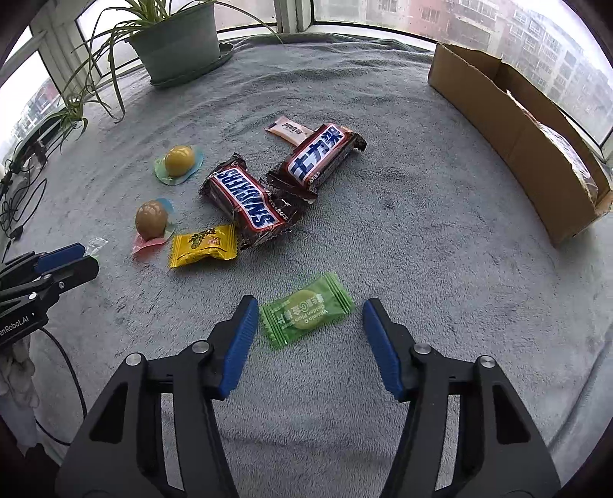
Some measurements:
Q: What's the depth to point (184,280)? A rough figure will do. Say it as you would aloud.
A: one hundred thirty millimetres
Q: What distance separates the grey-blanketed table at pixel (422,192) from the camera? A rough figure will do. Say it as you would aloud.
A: one hundred forty-nine millimetres
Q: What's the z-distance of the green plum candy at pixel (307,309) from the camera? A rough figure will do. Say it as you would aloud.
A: one hundred nineteen millimetres
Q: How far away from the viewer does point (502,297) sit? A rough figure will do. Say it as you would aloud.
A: one hundred thirteen millimetres
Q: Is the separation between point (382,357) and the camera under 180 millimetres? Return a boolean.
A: true
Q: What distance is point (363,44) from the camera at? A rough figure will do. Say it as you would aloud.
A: two hundred seventy millimetres
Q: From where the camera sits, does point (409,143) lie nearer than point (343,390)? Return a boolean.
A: false
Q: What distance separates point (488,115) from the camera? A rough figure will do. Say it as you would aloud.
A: one hundred fifty-six millimetres
